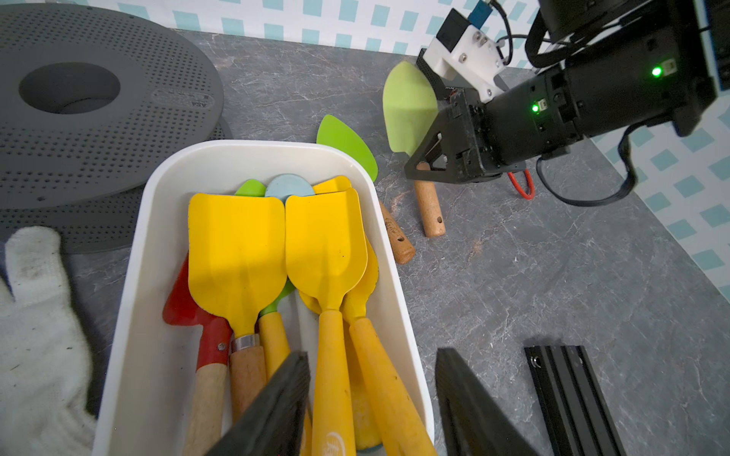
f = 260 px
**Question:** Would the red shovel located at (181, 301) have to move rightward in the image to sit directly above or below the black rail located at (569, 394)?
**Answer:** yes

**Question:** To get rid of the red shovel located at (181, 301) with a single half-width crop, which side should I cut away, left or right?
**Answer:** left

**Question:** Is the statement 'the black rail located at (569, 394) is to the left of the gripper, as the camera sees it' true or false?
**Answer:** false

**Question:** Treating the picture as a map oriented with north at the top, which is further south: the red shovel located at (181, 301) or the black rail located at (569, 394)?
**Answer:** the black rail

